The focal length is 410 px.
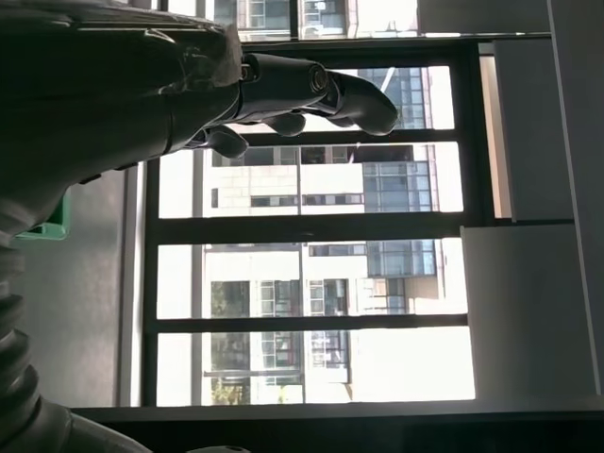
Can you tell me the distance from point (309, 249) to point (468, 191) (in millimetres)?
829

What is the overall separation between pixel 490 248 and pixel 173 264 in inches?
59.98

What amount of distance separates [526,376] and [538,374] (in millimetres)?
52

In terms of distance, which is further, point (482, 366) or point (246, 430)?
point (482, 366)

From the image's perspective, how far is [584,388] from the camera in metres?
1.728

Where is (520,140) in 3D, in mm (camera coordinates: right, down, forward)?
(1021, -404, 1916)

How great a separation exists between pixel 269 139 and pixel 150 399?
141.3 centimetres

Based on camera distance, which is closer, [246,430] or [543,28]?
[246,430]

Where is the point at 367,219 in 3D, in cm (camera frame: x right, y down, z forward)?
(31.9, -3.4, 200.3)

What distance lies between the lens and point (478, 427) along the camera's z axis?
11.79 inches

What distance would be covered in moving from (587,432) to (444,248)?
177.8 centimetres

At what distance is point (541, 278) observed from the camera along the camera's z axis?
71.73 inches

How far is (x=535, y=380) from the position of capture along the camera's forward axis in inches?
68.86

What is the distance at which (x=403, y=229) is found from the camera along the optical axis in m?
1.986

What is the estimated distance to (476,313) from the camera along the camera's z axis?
181.8 centimetres

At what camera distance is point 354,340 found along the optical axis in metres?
1.945

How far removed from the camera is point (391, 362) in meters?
1.931

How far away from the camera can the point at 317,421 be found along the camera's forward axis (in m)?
0.300

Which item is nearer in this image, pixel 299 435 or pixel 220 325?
pixel 299 435

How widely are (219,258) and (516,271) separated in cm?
140.2

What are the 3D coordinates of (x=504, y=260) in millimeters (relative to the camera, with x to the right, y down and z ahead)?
(915, 156, 1850)
